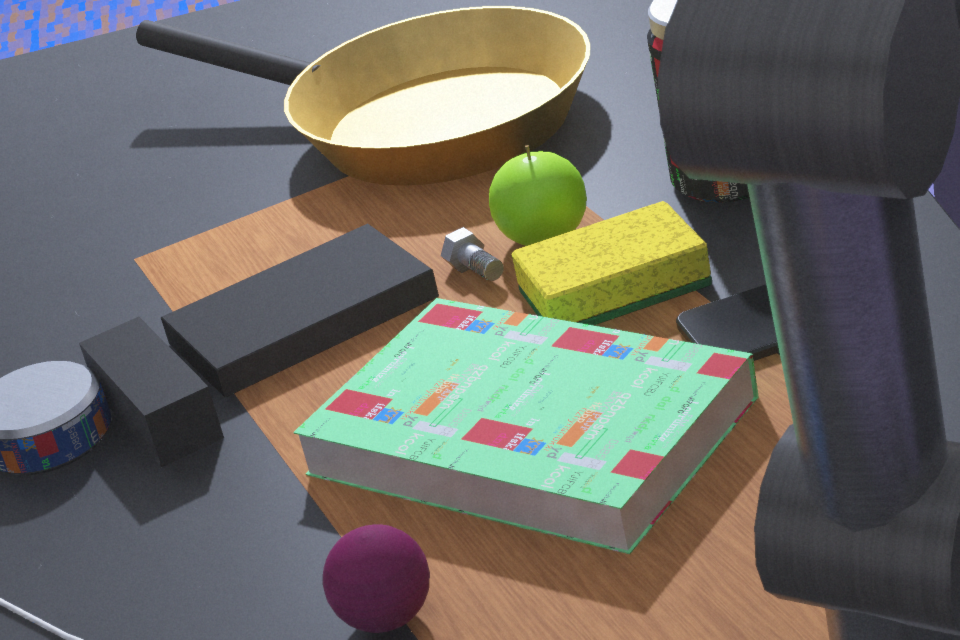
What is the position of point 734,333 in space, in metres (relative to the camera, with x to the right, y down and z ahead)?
(0.156, 0.008, 1.263)

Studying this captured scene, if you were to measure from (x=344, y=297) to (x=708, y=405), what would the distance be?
0.998ft

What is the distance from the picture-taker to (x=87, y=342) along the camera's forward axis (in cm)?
134.7

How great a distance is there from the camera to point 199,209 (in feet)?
5.151

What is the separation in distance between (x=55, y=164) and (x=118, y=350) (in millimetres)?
407

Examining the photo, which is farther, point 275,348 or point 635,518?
point 275,348

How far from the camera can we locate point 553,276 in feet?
4.323

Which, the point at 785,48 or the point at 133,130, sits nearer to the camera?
the point at 785,48

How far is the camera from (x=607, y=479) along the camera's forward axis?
44.13 inches

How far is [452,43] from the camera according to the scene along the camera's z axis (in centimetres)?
168.7

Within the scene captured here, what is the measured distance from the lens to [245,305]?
1382 mm

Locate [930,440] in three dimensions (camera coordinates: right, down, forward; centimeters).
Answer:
(17.1, 4.6, 78.5)

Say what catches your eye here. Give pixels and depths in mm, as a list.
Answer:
- pan (418, 89): 1668 mm
- book (532, 421): 1182 mm

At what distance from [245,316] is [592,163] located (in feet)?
0.977

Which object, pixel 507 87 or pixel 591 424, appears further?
pixel 507 87

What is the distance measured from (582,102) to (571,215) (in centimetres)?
23.2

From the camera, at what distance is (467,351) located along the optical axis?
1.261 meters

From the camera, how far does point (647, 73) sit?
5.318 ft
